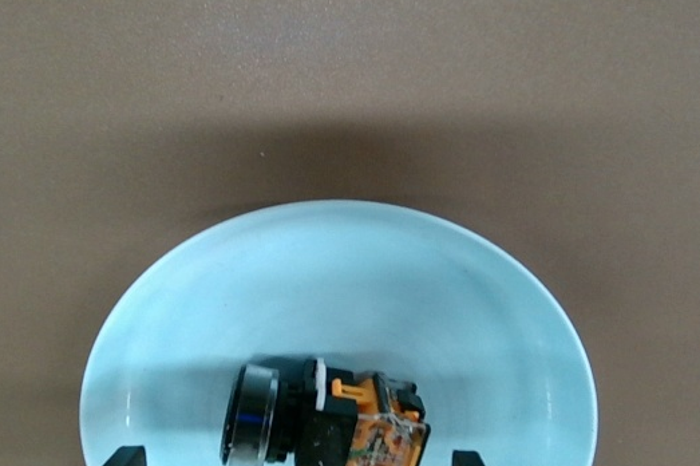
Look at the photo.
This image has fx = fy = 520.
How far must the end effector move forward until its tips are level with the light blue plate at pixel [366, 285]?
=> 0.026 m
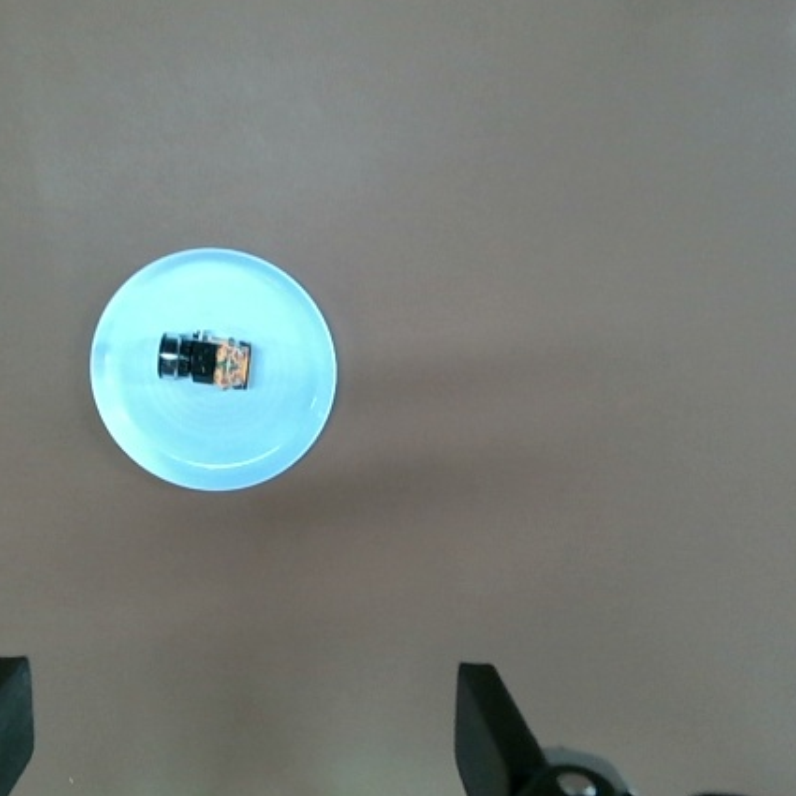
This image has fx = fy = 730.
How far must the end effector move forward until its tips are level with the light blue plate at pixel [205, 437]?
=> 0.415 m
